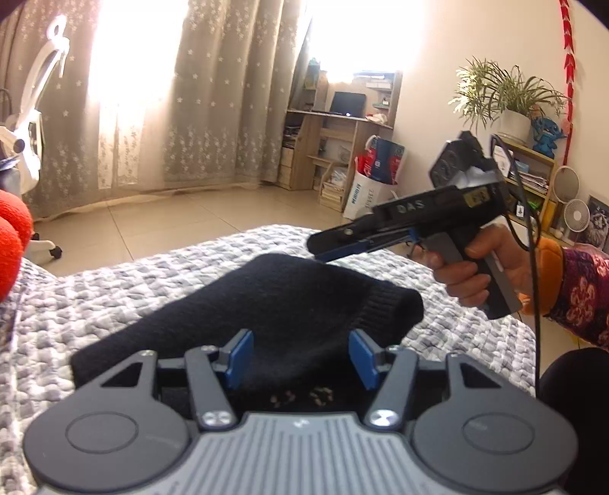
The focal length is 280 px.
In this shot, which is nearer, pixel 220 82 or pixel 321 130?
pixel 220 82

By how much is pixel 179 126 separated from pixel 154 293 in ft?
5.867

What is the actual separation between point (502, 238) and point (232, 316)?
255mm

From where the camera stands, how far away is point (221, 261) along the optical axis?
39.2 centimetres

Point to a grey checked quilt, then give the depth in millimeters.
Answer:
(95, 289), 284 millimeters

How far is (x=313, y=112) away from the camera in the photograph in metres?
2.100

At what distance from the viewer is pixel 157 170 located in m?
1.712

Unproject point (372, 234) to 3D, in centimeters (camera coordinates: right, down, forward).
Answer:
(6.1, -2.8, 23.2)

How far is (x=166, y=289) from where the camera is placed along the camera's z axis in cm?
31.2

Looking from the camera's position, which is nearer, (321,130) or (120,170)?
(120,170)

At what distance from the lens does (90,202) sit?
4.789 feet

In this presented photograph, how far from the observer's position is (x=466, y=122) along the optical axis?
133.4 cm

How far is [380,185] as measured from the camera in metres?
1.730

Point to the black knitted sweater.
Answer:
(266,304)

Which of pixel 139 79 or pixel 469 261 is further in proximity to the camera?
pixel 139 79

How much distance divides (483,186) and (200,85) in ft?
6.536

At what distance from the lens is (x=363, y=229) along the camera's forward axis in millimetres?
232

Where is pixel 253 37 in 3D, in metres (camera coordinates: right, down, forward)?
(-0.346, -1.776, 1.639)

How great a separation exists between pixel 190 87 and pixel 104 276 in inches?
70.84
